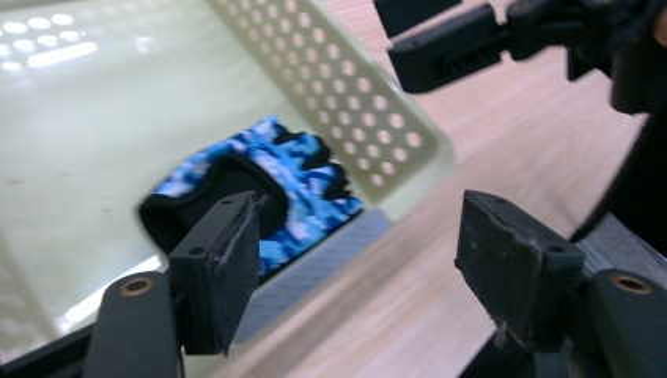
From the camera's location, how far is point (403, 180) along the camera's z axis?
216 millimetres

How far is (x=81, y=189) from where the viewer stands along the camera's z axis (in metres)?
0.195

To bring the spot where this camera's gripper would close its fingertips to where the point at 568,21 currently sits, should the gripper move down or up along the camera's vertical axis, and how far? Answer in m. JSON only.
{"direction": "up", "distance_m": 0.068}

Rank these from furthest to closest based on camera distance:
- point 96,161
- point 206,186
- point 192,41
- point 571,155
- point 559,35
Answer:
point 571,155 > point 192,41 > point 96,161 > point 206,186 > point 559,35

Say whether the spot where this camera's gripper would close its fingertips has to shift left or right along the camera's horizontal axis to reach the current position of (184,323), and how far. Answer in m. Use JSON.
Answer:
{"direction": "left", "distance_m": 0.039}

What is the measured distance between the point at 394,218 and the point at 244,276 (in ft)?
0.277

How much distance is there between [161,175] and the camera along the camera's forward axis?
0.700ft

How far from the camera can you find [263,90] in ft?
0.888

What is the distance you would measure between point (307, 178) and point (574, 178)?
0.956 feet

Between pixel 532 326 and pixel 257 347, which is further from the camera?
pixel 257 347

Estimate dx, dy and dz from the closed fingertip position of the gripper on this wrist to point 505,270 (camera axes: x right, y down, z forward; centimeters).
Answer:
(2.9, 1.1, -3.7)

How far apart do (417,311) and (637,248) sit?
5.130 ft

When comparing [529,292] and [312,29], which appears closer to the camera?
[529,292]

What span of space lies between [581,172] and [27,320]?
1.489 feet

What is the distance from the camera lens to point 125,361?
4.8cm

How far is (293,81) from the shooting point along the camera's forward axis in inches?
10.06

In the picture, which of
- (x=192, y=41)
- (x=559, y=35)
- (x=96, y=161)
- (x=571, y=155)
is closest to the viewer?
(x=559, y=35)

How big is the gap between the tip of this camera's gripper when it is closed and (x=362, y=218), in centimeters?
3.4

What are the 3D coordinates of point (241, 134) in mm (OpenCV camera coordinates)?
(-58, -34, 214)

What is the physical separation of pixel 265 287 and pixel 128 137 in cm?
15.9

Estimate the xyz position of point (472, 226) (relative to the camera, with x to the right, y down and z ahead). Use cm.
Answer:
(3.7, 1.0, 9.0)

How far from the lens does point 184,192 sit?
174mm

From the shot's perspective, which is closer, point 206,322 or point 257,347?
point 206,322

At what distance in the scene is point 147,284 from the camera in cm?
6.5

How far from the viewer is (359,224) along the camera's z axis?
0.145 metres

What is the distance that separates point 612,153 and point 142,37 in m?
0.492

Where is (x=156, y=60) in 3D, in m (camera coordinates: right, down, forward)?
(-0.132, -0.096, 0.252)
